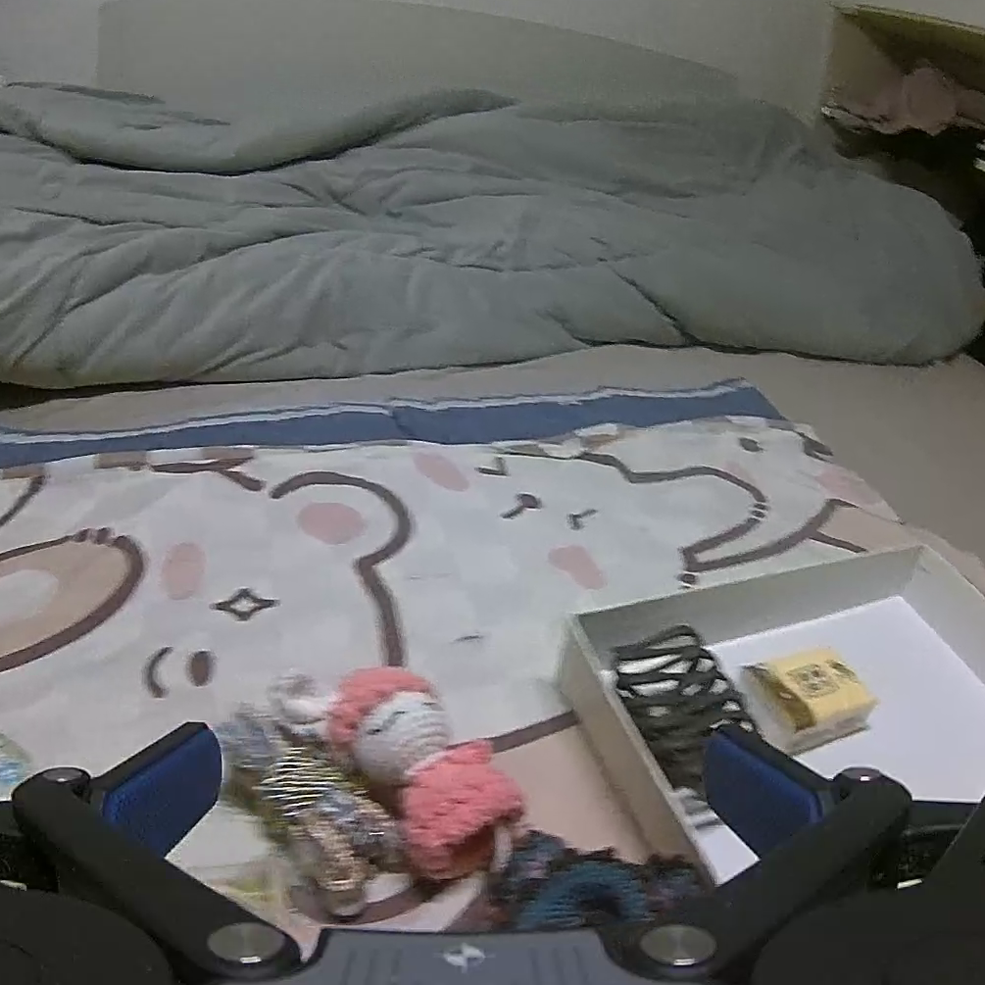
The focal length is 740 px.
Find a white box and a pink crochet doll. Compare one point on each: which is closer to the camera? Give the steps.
White box: at (961, 691), depth ≈ 42.5 cm
Pink crochet doll: at (384, 717), depth ≈ 31.6 cm
Depths: 31.6 < 42.5
Closer to the camera: pink crochet doll
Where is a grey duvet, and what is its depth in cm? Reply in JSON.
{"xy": [24, 235], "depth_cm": 57.7}
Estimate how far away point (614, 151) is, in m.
0.97
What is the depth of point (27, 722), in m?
0.34
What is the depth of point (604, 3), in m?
1.02
